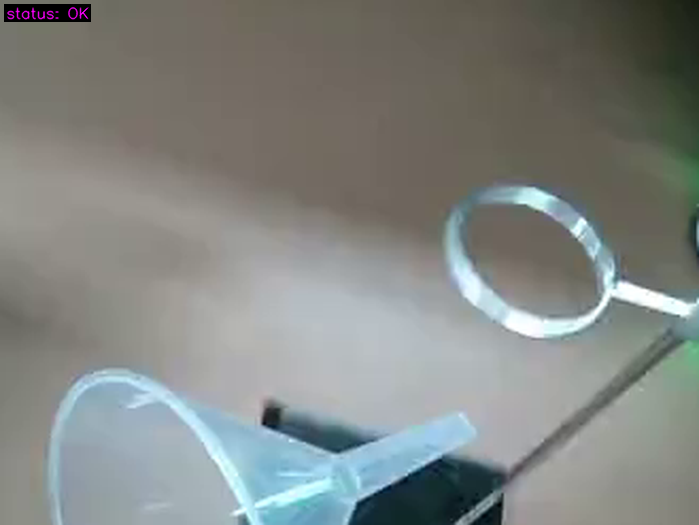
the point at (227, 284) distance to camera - 72.5 centimetres
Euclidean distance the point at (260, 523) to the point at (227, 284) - 57.3 centimetres
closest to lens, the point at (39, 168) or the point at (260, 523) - the point at (260, 523)
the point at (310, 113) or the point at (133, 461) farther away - the point at (310, 113)
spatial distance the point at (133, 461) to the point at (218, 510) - 2.9 centimetres
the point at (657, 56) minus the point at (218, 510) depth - 90.5 centimetres
